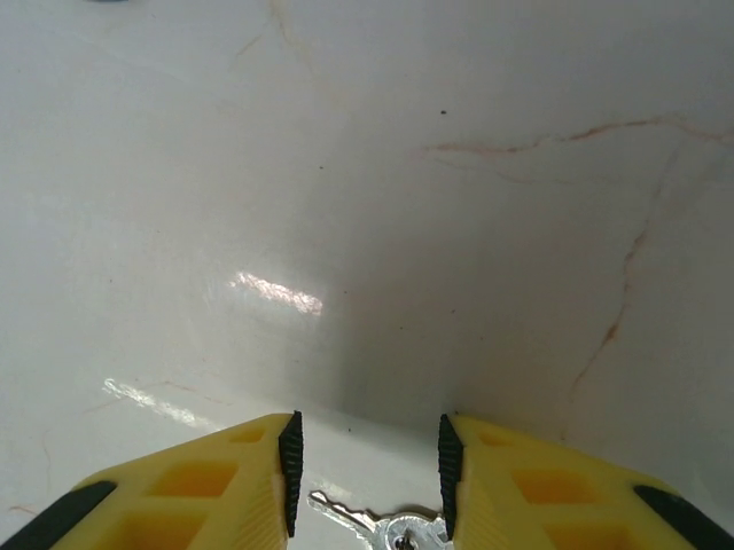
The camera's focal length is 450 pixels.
nearer of the silvery key at <373, 527> and the spot at <396, 266>: The spot at <396, 266>.
nearer of the spot at <41, 38> and the spot at <633, 500>: The spot at <633, 500>.
nearer of the spot at <150, 254> and the spot at <294, 46>: The spot at <294, 46>.
the spot at <209, 138> distance from viewpoint: 9 centimetres.
camera range to the spot at <219, 142>: 9 centimetres.
